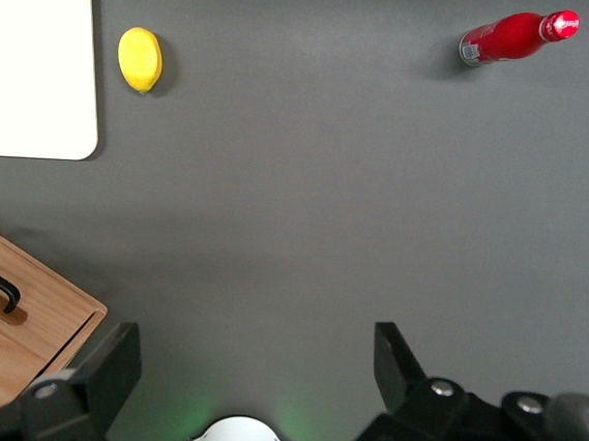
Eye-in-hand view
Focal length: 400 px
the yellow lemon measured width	2.2 inches
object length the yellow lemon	3.2 inches
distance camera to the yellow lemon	21.1 inches
